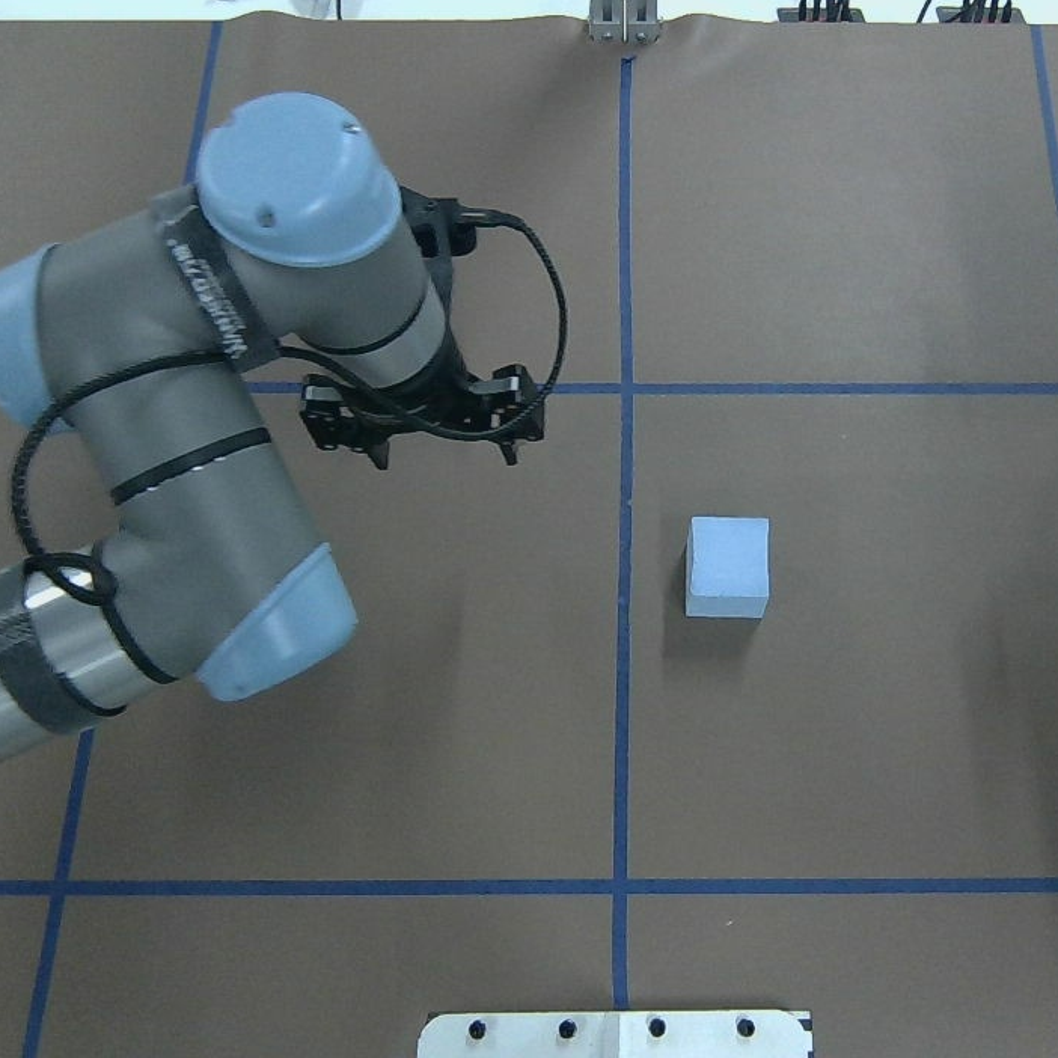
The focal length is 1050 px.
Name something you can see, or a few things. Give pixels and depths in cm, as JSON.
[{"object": "aluminium frame post", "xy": [623, 8], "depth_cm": 99.1}, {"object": "white pedestal column", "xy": [440, 1033], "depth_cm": 70.9}]
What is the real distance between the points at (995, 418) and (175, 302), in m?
0.663
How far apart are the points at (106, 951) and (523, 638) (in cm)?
36.1
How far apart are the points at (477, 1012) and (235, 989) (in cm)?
17.0
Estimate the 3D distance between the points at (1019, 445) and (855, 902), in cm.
39.7
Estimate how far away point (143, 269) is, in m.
0.455
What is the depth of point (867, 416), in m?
0.889
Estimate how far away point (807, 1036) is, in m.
0.718
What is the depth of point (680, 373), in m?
0.904
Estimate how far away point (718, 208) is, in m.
0.971
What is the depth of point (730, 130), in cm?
99.3
